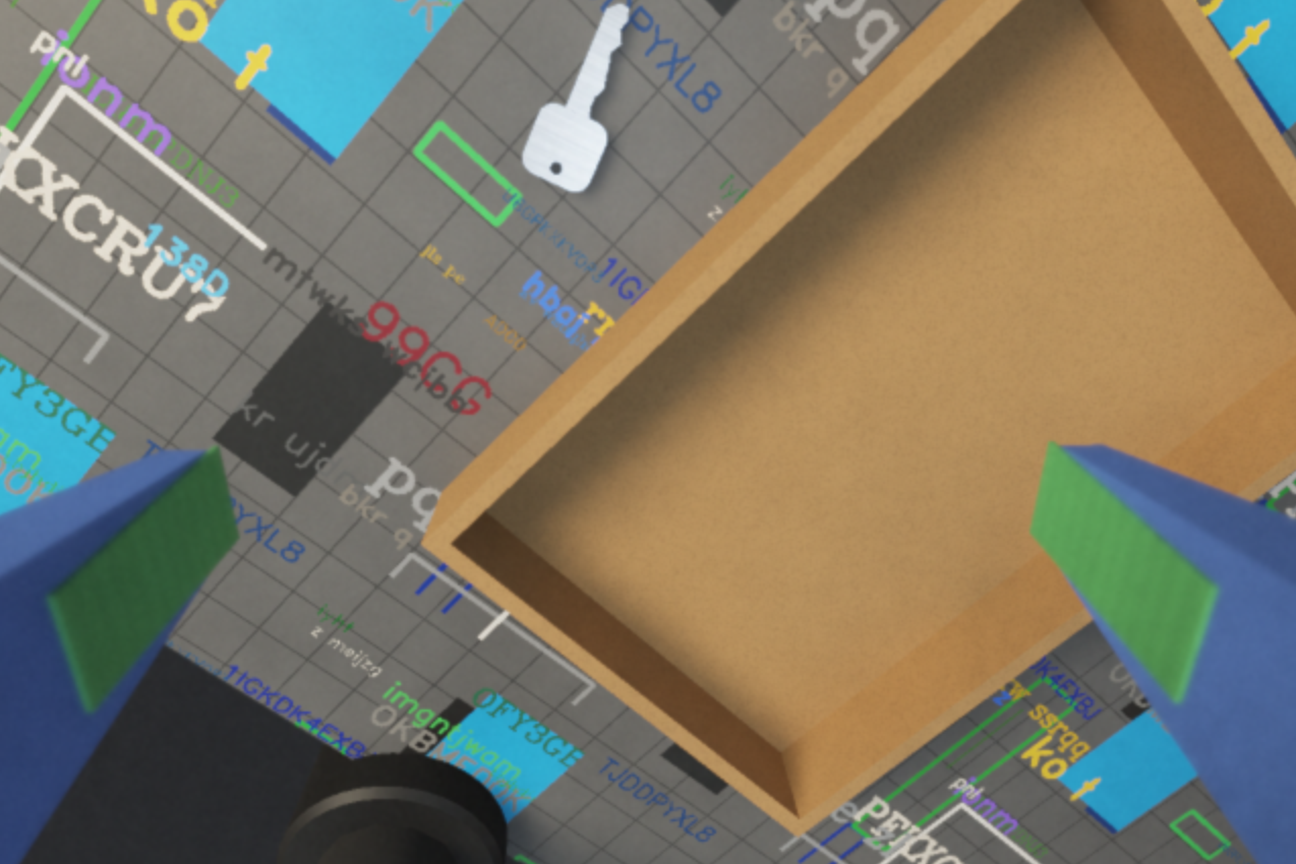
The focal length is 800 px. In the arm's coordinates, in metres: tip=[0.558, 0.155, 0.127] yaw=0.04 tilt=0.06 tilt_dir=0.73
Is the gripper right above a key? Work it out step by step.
Key: pixel (574, 122)
Spot straight below the gripper: (612, 257)
Gap right in the picture ≈ -0.010 m
Gap up in the picture ≈ 0.041 m
Picture right, in the arm's axes = (cos(yaw), sin(yaw)) = (cos(0.04), sin(0.04)) = (0.999, 0.040)
Picture up, in the arm's axes = (-sin(yaw), cos(yaw)) = (-0.040, 0.999)
Move = gap right * picture right + gap up * picture up = -0.010 * (0.999, 0.040) + 0.041 * (-0.040, 0.999) = (-0.012, 0.041) m
Target = tip + move = (0.558, 0.155) + (-0.012, 0.041) = (0.546, 0.196) m
Distance to move = sqrt((-0.012)^2 + 0.041^2) = 0.043 m
Lined up (within 0.02 m)? 0.043 >= 0.02, so no
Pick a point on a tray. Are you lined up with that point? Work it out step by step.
Tray: pixel (926, 373)
Spot straight below the gripper: (612, 257)
Gap right in the picture ≈ 0.108 m
Gap up in the picture ≈ -0.040 m
Picture right, in the arm's axes = (cos(yaw), sin(yaw)) = (cos(0.04), sin(0.04)) = (0.999, 0.040)
Picture up, in the arm's axes = (-sin(yaw), cos(yaw)) = (-0.040, 0.999)
Move = gap right * picture right + gap up * picture up = 0.108 * (0.999, 0.040) + (-0.040) * (-0.040, 0.999) = (0.109, -0.036) m
Target = tip + move = (0.558, 0.155) + (0.109, -0.036) = (0.667, 0.119) m
Distance to move = sqrt(0.109^2 + (-0.036)^2) = 0.115 m
Lined up (within 0.02 m)? 0.115 >= 0.02, so no
